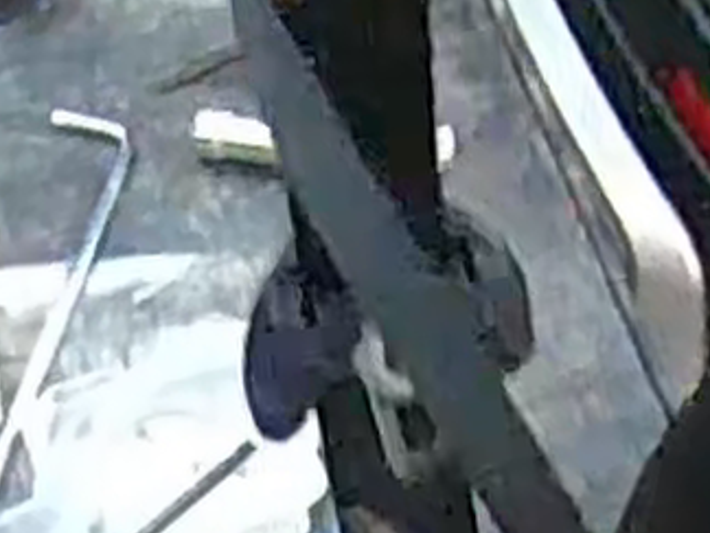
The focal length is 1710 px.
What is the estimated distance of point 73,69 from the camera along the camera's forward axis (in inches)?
29.27

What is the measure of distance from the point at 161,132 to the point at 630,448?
9.28 inches

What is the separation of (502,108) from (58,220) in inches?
7.50

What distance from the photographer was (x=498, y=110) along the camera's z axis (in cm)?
71.4

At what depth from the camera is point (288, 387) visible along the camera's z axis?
500 mm

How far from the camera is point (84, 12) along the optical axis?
75.7 cm

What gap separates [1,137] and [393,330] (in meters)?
0.275

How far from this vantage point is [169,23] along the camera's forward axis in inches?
29.37

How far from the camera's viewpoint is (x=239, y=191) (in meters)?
0.703

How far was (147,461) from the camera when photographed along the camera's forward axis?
644 millimetres

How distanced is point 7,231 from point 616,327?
0.250 metres

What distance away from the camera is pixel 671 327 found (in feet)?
4.429

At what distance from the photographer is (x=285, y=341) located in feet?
1.640

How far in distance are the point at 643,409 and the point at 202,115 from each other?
0.215m

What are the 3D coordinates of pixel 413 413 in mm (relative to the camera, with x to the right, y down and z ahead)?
(17, 43, 514)

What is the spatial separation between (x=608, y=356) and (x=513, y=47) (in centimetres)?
16.2

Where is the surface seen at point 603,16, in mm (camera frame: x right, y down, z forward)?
(180, -181, 1229)

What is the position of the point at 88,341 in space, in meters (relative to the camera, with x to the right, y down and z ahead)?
(-0.104, 0.029, 0.674)
